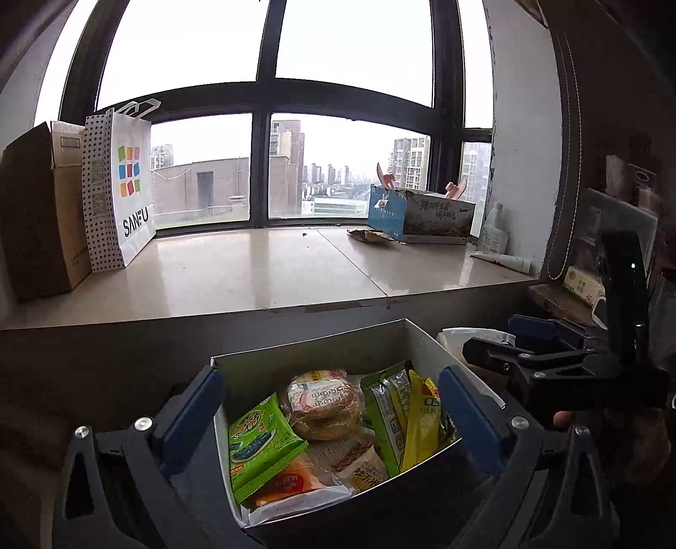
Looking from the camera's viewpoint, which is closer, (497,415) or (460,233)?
(497,415)

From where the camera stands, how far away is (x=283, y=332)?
39.8cm

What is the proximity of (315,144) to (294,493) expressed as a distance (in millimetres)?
943

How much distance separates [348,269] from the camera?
1.775 ft

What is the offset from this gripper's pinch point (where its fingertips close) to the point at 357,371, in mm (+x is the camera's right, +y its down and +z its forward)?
(37, 86, 254)

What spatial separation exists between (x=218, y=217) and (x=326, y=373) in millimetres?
737

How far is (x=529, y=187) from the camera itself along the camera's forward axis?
58.0 centimetres

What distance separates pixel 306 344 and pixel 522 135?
0.875 meters

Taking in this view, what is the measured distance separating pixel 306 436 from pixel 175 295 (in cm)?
31.9

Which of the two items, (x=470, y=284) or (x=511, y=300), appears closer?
(x=470, y=284)

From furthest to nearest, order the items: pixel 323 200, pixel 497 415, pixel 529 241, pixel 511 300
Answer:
pixel 323 200
pixel 529 241
pixel 511 300
pixel 497 415

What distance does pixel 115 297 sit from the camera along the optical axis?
0.362 metres

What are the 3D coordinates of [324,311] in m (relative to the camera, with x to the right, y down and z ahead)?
(-0.014, 0.029, 0.407)

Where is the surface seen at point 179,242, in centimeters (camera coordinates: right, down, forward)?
(-45.9, -14.9, 66.8)

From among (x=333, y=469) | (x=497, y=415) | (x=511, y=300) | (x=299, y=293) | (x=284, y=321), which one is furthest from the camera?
(x=511, y=300)

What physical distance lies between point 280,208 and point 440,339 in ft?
2.306

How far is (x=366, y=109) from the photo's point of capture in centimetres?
75.9

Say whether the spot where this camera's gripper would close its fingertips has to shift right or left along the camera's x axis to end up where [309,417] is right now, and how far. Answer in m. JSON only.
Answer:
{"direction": "left", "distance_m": 0.026}

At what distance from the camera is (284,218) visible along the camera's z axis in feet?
2.922

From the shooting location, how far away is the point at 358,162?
88.7cm

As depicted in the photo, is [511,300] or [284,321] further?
[511,300]

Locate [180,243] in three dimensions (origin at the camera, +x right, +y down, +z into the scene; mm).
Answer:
(-449, -146, 661)

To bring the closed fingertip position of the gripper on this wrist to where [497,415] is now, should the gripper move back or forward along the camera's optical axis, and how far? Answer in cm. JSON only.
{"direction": "back", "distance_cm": 5.8}

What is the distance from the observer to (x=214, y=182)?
0.764 metres

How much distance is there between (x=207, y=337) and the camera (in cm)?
35.9

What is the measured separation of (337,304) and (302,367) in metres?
0.119

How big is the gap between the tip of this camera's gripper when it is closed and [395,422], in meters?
0.185
